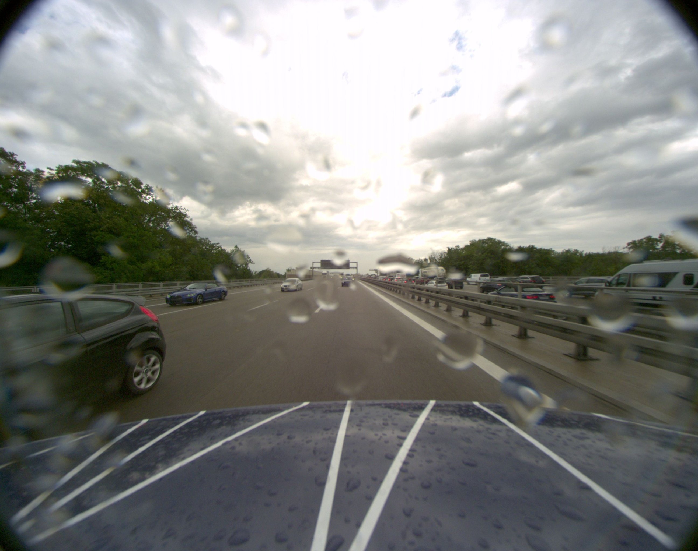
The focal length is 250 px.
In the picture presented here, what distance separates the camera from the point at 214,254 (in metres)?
41.4

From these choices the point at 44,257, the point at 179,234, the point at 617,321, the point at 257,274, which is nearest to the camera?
the point at 617,321

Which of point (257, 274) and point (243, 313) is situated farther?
point (257, 274)

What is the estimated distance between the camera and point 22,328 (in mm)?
2321

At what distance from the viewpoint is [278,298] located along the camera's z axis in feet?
63.3

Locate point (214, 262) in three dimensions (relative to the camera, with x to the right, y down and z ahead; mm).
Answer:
(-23080, -2614, 41534)

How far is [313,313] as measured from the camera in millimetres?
10963

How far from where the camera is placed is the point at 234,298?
20.1 m

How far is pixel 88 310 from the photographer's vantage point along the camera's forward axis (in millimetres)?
2876

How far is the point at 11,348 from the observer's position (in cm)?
285

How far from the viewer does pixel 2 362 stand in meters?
2.45

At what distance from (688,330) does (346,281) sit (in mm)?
29507

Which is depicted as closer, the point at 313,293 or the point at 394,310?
the point at 394,310

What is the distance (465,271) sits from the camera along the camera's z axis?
71.5m

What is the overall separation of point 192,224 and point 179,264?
7120 millimetres

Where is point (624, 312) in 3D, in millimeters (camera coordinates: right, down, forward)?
(14166, 1783, 12687)

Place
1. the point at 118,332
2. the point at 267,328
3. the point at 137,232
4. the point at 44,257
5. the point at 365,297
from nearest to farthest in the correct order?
the point at 118,332 → the point at 267,328 → the point at 365,297 → the point at 44,257 → the point at 137,232

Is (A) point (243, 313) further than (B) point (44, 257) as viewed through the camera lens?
No

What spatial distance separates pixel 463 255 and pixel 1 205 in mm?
86004

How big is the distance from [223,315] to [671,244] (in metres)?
65.9

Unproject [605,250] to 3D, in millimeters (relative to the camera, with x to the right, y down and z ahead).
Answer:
(55176, -5888, 52973)

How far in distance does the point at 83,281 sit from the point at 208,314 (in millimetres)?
22279

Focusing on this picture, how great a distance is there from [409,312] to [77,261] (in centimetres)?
3802
